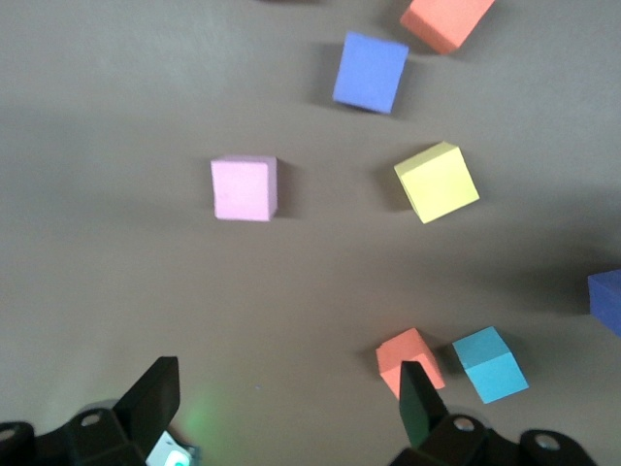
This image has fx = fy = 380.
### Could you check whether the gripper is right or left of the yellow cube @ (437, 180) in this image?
left

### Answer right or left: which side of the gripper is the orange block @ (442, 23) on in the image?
right

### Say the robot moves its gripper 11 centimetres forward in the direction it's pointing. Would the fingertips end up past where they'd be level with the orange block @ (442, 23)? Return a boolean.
false

